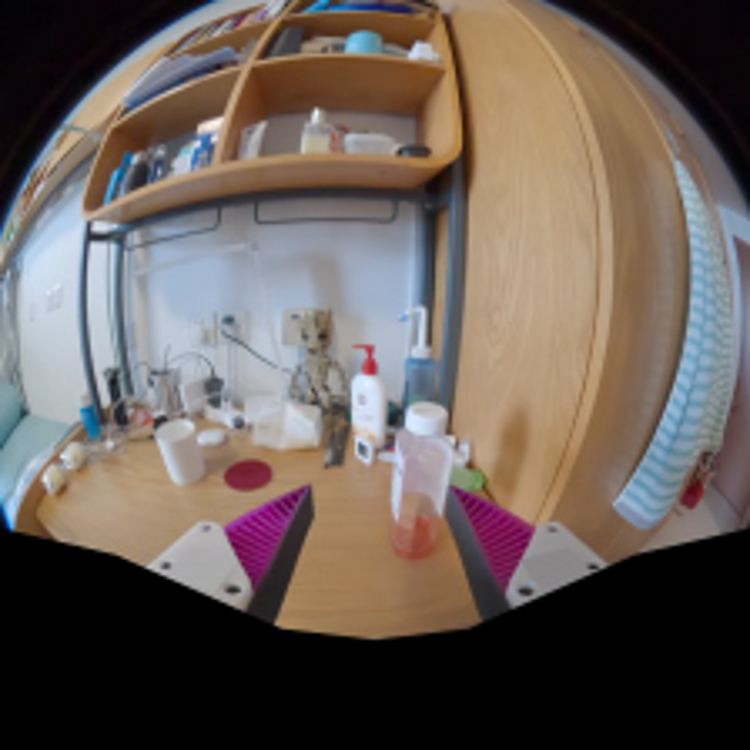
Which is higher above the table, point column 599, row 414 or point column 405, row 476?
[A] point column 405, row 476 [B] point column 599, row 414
B

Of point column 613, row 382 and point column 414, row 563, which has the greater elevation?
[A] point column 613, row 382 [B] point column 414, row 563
A

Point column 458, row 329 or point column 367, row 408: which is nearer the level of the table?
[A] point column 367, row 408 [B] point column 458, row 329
A

